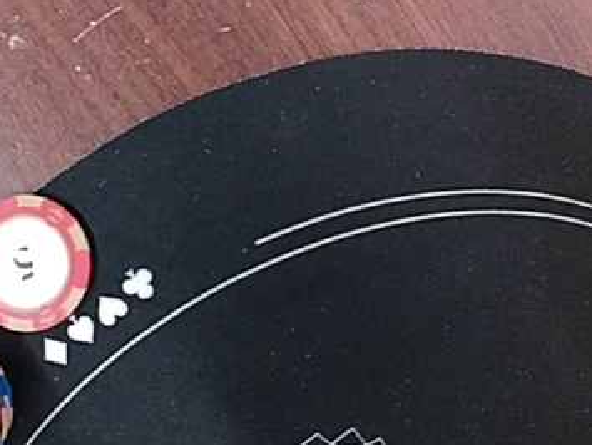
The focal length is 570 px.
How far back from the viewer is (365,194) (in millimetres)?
168

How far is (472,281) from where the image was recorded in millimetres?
172

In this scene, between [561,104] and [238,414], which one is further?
[561,104]

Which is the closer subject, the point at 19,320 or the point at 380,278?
the point at 19,320

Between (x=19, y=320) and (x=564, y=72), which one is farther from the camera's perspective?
(x=564, y=72)

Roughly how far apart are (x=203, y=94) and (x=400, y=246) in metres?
0.073

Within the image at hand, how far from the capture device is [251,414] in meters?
0.160

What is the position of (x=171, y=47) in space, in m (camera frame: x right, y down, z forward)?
(-0.036, -0.053, 0.163)

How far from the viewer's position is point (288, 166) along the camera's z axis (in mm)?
165

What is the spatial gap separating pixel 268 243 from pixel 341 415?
5.6 cm

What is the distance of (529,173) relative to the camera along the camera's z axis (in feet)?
0.580

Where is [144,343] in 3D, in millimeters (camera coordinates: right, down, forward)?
(-43, 35, 156)

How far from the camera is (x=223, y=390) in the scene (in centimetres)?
15.9

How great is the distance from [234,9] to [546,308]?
0.451ft

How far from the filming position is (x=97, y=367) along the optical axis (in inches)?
6.04

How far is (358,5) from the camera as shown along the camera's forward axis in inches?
6.79

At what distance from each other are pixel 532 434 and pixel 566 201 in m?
0.078

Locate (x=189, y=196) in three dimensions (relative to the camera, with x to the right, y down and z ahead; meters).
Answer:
(-0.030, -0.007, 0.160)

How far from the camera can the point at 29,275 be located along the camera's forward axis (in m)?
0.148

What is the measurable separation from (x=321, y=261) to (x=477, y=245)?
0.165ft
